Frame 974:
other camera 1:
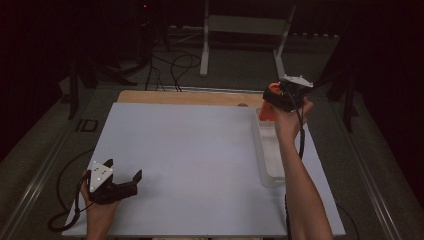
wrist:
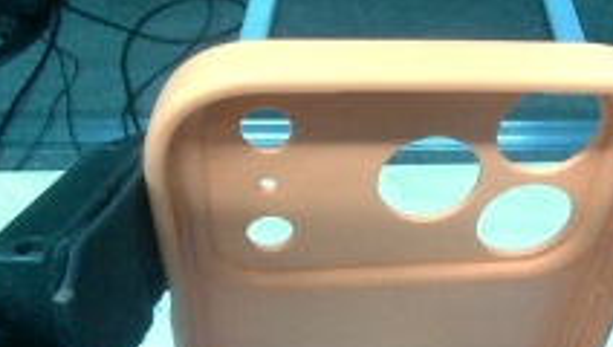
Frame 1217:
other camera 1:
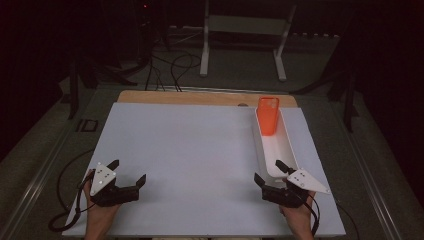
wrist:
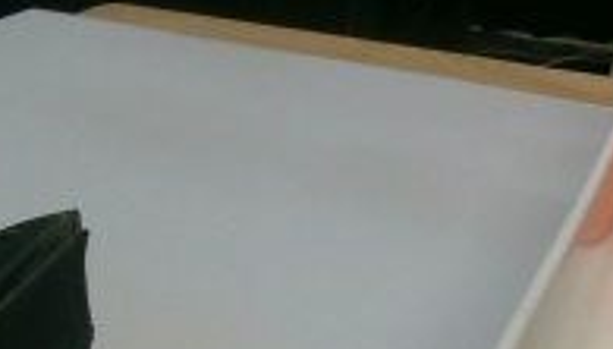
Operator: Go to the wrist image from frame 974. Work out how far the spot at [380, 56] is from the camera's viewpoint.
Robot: 0.074 meters
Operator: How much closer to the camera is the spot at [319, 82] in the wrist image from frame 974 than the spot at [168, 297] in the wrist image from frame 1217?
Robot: 0.214 meters
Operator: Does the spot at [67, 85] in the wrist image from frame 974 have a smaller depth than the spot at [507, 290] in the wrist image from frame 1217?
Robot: no
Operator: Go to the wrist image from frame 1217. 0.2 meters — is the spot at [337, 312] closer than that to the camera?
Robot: no
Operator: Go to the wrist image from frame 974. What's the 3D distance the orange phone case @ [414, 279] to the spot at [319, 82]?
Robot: 0.039 meters
